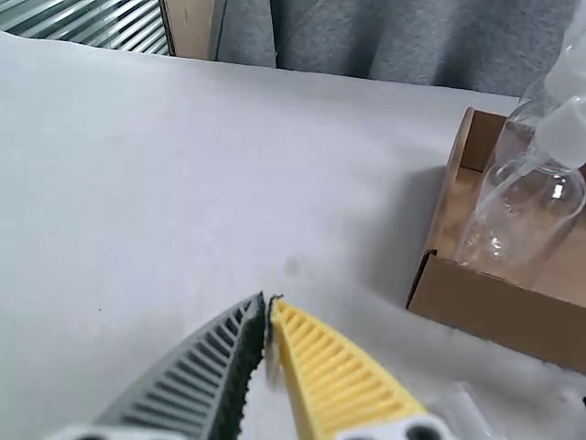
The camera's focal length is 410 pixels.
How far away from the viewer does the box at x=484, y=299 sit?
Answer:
Somewhere near 21 centimeters.
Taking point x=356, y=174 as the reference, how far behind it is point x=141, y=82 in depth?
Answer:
Just about 10 centimeters.
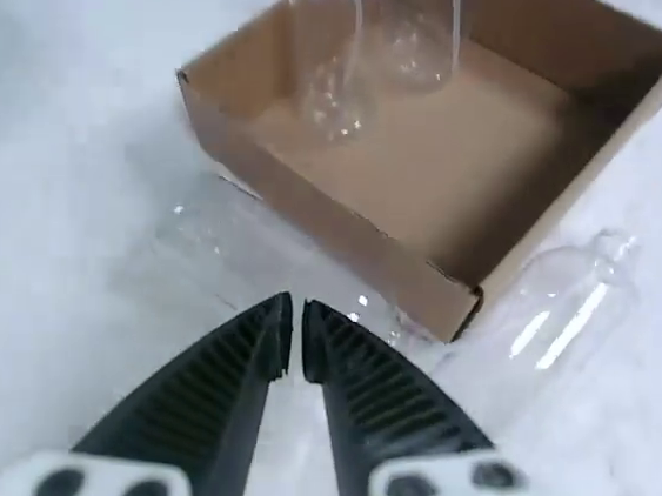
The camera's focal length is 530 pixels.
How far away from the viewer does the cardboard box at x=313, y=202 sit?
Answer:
Somewhere near 20 centimeters.
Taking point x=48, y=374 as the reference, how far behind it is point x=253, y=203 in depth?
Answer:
Just about 4 centimeters.
